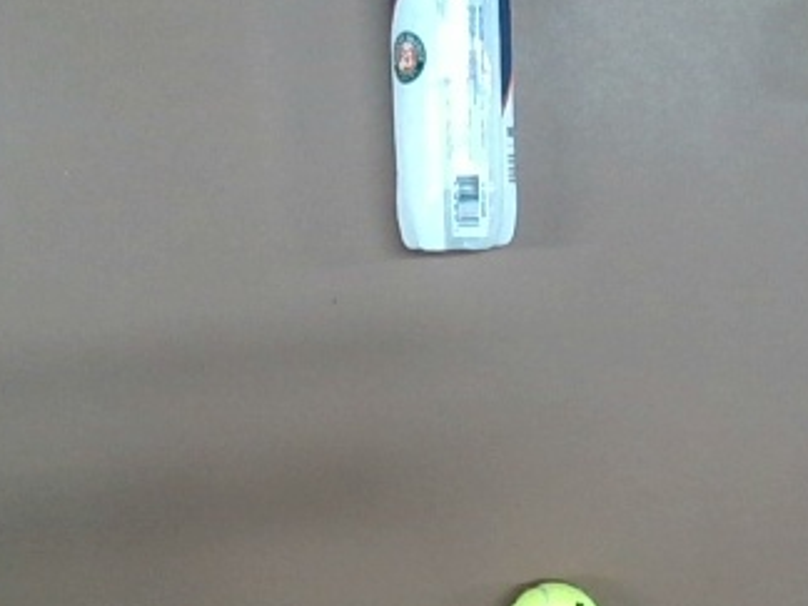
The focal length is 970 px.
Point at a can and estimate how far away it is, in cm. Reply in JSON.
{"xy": [450, 66], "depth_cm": 56.3}
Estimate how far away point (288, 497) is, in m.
0.688
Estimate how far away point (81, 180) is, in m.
0.644
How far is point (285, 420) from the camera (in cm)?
67.6
